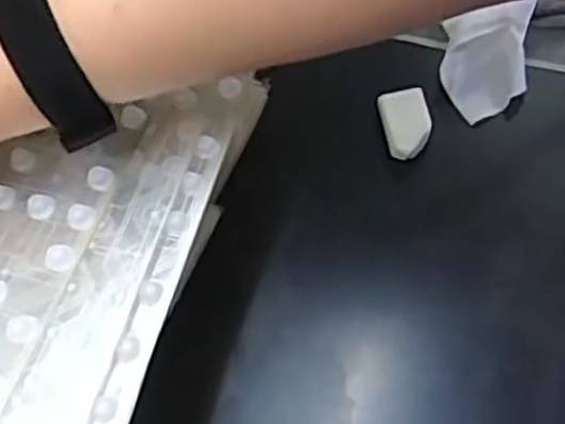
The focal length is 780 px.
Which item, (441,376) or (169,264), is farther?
(441,376)

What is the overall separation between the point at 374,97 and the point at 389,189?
0.058 meters

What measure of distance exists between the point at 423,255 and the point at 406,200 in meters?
0.033

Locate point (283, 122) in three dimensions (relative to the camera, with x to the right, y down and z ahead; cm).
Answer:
(0.0, -4.9, 42.4)

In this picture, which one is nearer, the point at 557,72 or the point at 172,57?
the point at 172,57

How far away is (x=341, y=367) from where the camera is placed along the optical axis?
370 mm

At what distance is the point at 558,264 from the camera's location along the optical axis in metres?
0.384

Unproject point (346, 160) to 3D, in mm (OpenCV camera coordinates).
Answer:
(35, -28, 421)

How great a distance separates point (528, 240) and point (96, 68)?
9.15 inches

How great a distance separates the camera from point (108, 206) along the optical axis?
0.331m

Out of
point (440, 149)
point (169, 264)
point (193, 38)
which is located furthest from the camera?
point (440, 149)

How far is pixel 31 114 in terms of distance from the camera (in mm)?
292

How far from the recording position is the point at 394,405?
0.358 m

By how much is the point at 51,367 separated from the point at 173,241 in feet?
0.218

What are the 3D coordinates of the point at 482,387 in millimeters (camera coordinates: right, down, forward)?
(93, 81, 357)

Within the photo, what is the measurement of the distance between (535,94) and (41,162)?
0.265 meters

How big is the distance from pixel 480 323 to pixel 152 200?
0.167 metres

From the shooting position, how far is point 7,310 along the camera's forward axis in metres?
0.313

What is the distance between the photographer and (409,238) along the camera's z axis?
402mm

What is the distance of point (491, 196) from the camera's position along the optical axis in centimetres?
41.0

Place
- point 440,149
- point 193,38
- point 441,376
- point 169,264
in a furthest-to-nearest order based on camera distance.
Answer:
point 440,149 > point 441,376 > point 169,264 > point 193,38

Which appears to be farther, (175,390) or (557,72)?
(557,72)

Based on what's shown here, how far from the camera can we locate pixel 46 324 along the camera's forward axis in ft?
1.009
